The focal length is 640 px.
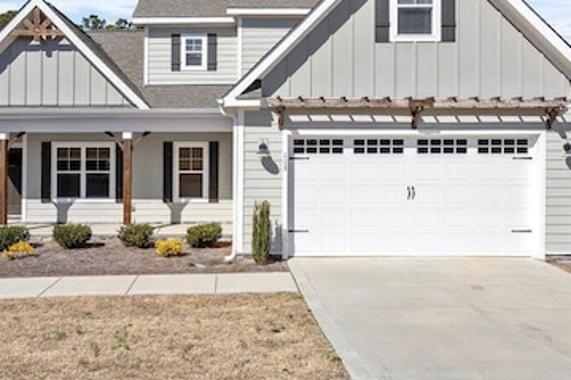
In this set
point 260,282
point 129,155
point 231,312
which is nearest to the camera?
point 231,312

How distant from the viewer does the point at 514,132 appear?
1280cm

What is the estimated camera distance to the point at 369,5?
12.5 m

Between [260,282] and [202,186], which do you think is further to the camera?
[202,186]

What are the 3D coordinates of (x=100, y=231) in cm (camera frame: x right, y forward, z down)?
(-474, 1674, 104)

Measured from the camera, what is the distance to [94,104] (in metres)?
16.6

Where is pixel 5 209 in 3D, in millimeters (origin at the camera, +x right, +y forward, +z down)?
(-7038, 16388, 463)

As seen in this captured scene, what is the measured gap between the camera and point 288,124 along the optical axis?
12.7m

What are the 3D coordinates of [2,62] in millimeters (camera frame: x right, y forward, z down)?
(-7373, 16708, -3322)

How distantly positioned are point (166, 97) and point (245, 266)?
683 centimetres

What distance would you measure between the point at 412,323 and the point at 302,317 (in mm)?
1434

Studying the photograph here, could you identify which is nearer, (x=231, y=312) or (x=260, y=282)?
(x=231, y=312)

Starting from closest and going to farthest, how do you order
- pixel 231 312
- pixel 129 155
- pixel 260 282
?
pixel 231 312 < pixel 260 282 < pixel 129 155

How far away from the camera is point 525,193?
13.0 meters

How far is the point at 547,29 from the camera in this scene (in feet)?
40.0

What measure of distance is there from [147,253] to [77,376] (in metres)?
7.48

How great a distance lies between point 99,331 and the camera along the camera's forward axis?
26.5 ft

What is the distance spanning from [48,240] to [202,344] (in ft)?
30.1

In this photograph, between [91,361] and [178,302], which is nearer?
[91,361]

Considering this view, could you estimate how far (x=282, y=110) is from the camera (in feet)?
40.7

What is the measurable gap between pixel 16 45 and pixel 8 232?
5405mm

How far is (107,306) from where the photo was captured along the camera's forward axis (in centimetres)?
940

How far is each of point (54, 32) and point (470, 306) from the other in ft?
41.0
